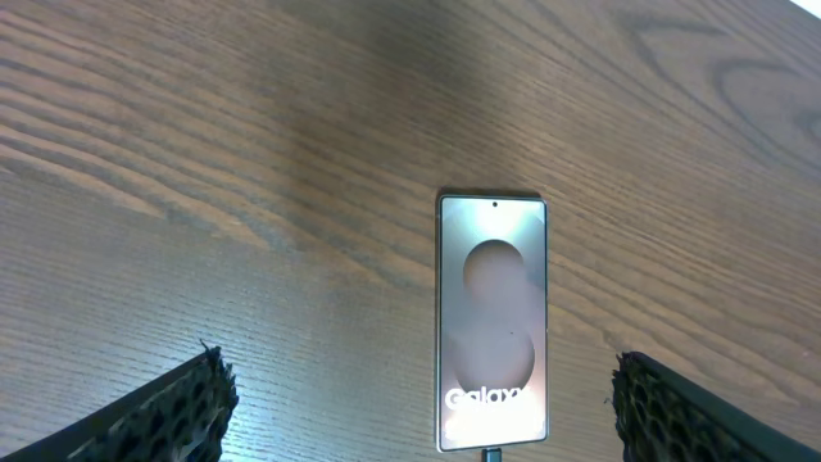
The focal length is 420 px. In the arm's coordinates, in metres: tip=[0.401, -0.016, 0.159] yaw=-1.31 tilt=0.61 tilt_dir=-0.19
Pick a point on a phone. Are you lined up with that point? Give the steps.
Phone: at (491, 225)
Where the gripper would land if lowered vertically: (332, 310)
Offset right in the picture ≈ 0.099 m
Offset up in the picture ≈ 0.054 m
Picture right, in the arm's axes = (cos(yaw), sin(yaw)) = (cos(-1.31), sin(-1.31)) = (0.258, -0.966)
Picture up, in the arm's axes = (-sin(yaw), cos(yaw)) = (0.966, 0.258)
Move = offset right × picture right + offset up × picture up = 0.099 × (0.258, -0.966) + 0.054 × (0.966, 0.258) = (0.078, -0.082) m
Goal = tip + move = (0.401, -0.016) + (0.078, -0.082) = (0.479, -0.098) m
Distance to move = √(0.078² + (-0.082)²) = 0.113 m
Lined up (within 0.02 m)? 0.113 ≥ 0.02, so no
